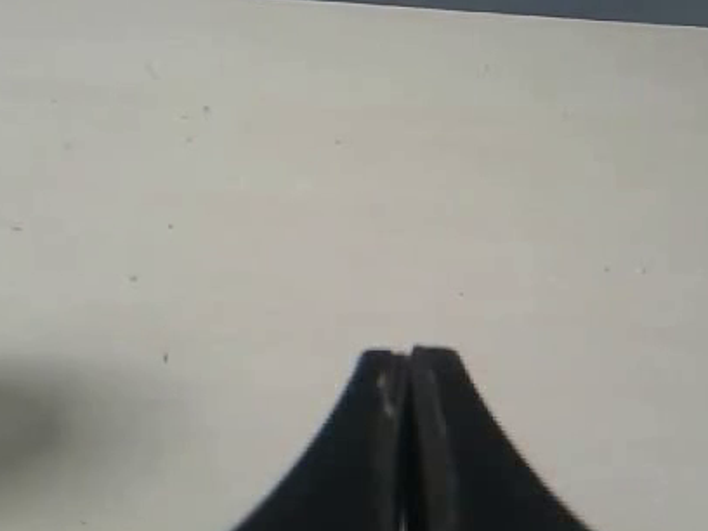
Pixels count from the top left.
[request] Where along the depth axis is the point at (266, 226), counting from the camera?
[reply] approx. 44 cm
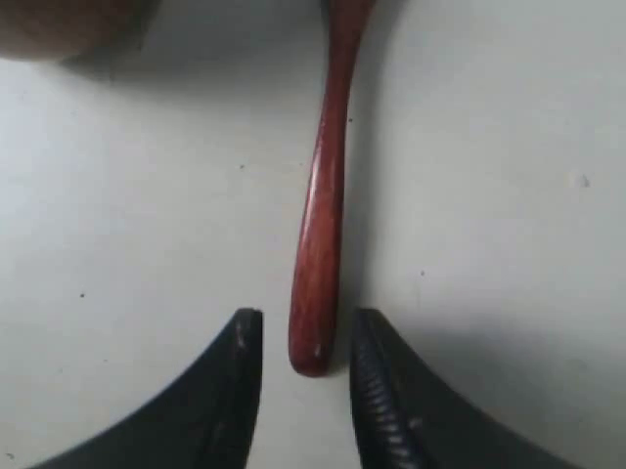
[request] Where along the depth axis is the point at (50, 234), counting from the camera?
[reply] approx. 16 cm
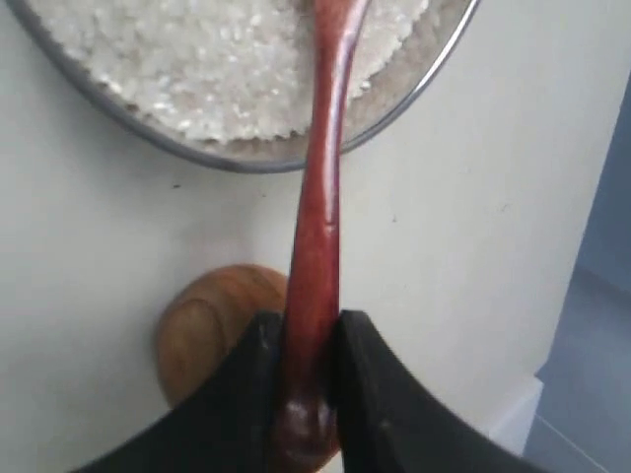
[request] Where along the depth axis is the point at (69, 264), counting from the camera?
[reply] approx. 18 cm
